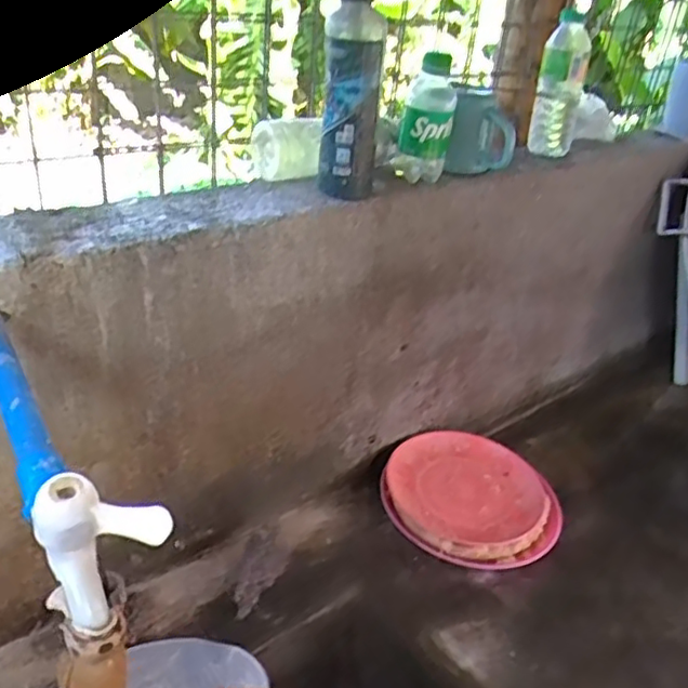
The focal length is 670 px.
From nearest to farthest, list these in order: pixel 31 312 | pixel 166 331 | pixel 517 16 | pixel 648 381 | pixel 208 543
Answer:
pixel 31 312
pixel 166 331
pixel 208 543
pixel 517 16
pixel 648 381

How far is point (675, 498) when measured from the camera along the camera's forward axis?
95.1 centimetres

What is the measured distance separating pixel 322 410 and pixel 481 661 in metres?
0.307

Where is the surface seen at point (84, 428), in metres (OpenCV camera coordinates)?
(-0.226, 0.074, 0.588)

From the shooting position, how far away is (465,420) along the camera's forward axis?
0.960 metres

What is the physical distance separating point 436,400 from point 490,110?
36.8 cm

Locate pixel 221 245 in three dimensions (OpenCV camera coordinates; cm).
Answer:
(-10.6, -8.5, 58.0)

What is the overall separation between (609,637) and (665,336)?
0.574 m

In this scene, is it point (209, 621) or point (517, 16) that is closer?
point (209, 621)

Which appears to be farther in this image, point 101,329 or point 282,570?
point 282,570

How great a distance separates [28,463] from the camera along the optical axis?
374mm

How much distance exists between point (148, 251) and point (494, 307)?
0.493 metres

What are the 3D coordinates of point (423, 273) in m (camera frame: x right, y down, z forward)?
(0.090, -0.080, 0.760)

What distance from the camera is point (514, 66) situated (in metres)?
0.867

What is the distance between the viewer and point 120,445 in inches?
24.53

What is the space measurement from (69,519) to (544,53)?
74.1 centimetres

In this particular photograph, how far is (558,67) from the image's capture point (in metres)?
0.791

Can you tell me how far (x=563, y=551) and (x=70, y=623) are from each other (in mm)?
624

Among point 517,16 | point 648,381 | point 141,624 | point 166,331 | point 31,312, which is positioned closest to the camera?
point 31,312

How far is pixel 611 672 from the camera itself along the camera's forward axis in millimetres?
674

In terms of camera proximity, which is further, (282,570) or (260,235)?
(282,570)

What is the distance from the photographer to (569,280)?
3.108 feet

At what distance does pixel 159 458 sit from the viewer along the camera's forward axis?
0.656m
